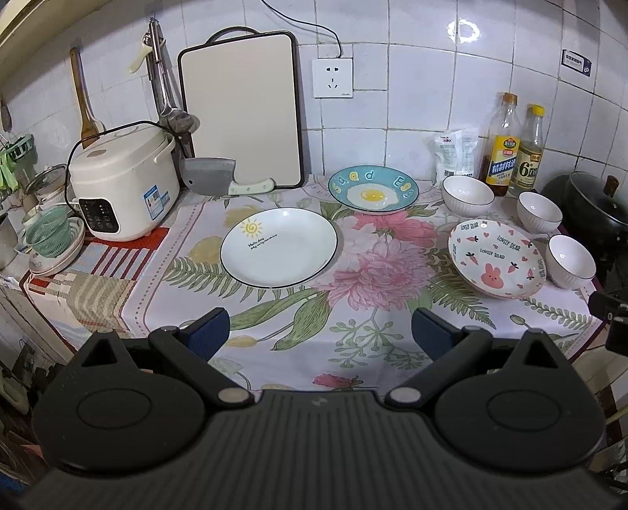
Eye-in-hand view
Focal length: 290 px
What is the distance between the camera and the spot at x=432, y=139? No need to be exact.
64 cm.
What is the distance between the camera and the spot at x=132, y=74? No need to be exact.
52 cm.
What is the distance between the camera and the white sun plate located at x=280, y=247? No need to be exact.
56 cm.
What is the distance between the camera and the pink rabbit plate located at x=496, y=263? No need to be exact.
49 cm.
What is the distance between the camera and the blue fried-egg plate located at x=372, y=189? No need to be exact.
68 cm.
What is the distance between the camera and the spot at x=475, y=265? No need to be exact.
50 cm.
